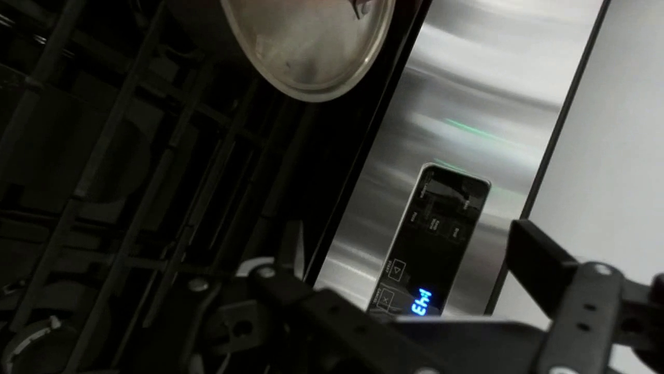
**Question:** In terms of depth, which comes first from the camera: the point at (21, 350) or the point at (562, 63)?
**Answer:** the point at (21, 350)

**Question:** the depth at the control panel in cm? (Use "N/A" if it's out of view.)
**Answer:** 36.8 cm

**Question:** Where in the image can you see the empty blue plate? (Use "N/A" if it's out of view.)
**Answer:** N/A

